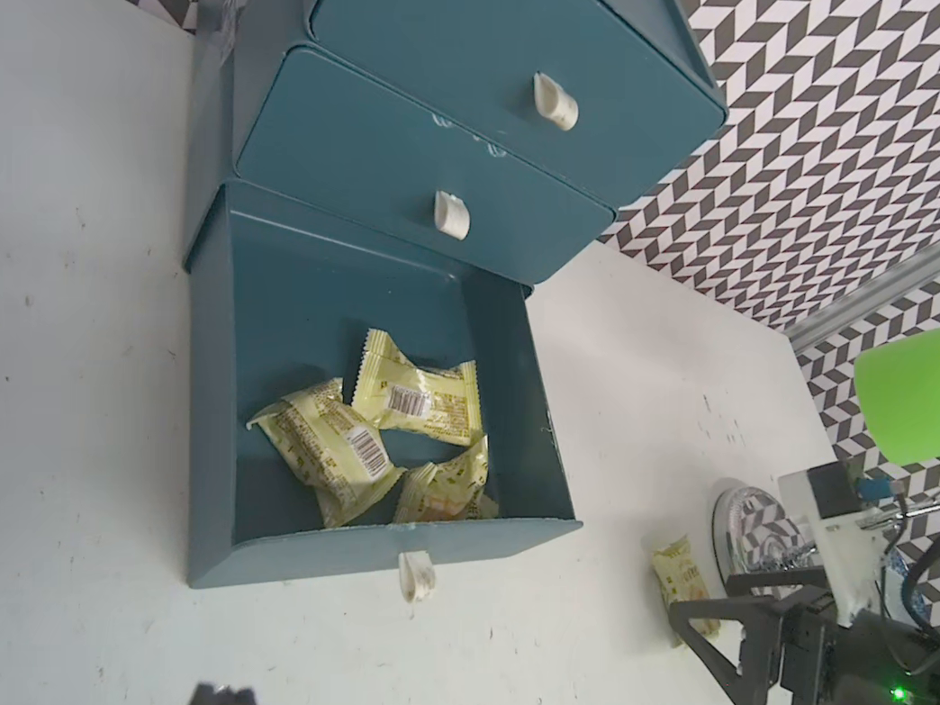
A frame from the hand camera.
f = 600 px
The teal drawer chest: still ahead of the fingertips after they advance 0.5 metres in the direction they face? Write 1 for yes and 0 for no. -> 0
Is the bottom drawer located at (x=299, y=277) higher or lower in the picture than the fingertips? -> In the picture, the bottom drawer located at (x=299, y=277) appears higher than the fingertips.
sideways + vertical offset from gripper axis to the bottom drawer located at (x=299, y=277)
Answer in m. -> Move 0.129 metres left and 0.044 metres down.
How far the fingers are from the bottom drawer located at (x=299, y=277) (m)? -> Roughly 0.324 metres.
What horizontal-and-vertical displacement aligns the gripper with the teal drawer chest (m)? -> That's 0.021 metres left and 0.066 metres up.
